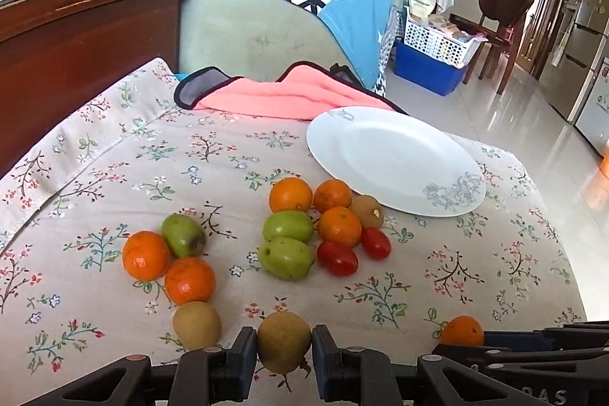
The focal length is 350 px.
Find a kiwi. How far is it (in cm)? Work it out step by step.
Pixel: (282, 333)
Edges: (284, 311), (284, 374)
Size in the image = 374 - 311 = 63 px
True size ≈ 2.7 cm
Depth = focal length · true size / size in the image = 350 · 2.7 / 63 = 15.0 cm
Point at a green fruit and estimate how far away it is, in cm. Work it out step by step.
Pixel: (285, 257)
Edges: (261, 245), (309, 269)
Size in the image = √((309 - 261)² + (269 - 245)²) = 54 px
True size ≈ 3.5 cm
Depth = focal length · true size / size in the image = 350 · 3.5 / 54 = 22.7 cm
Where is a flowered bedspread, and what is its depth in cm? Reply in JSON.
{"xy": [29, 301], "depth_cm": 19.2}
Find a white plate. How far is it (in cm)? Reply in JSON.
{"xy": [392, 157], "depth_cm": 36.5}
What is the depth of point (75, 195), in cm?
26.9
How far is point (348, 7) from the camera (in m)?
0.393
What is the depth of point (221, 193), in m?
0.288
